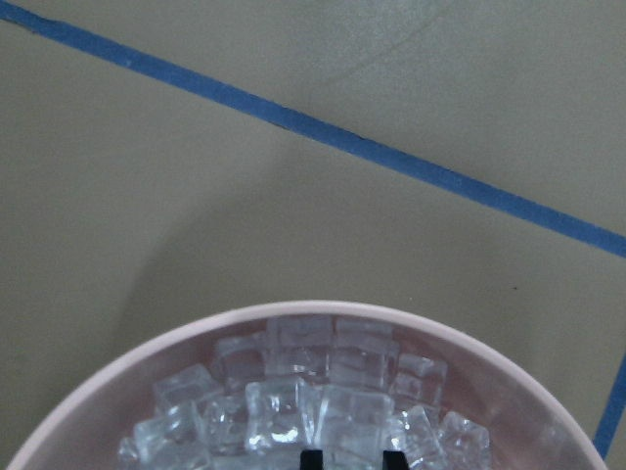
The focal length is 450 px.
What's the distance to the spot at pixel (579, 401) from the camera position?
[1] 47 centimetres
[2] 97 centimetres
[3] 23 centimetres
3
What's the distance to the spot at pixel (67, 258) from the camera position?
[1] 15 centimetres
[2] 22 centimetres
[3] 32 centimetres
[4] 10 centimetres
2
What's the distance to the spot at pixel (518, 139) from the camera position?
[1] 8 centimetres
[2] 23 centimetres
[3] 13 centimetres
2
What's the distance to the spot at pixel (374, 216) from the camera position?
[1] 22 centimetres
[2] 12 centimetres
1
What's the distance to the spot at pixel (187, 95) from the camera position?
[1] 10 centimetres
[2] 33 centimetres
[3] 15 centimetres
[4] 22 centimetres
4
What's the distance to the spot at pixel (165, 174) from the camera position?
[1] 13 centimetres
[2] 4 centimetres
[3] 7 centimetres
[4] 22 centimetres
4
